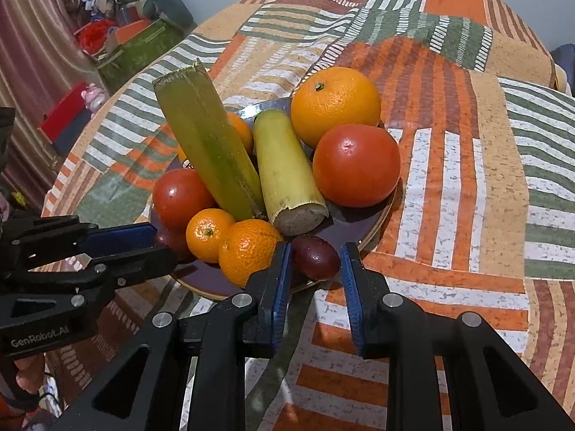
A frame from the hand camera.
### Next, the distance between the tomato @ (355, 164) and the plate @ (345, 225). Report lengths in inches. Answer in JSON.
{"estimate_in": 1.6}

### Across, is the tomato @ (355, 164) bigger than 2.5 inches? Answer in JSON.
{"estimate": false}

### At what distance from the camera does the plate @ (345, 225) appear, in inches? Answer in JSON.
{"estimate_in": 6.1}

